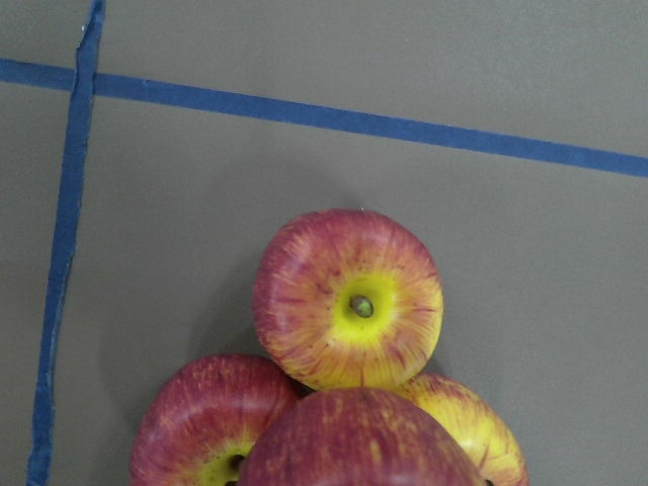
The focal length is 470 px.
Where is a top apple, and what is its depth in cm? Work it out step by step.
Position in the image: (347, 298)
Endpoints: (253, 300), (441, 297)
Size in pixels = sqrt((441 - 253)^2 + (300 - 297)^2) = 188 px
True size ≈ 6.6 cm
Distance = focal length * true size / size in pixels = 470 * 6.6 / 188 = 16.5 cm
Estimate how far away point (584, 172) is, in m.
0.225
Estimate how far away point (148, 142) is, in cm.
20.7
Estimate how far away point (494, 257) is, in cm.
22.2
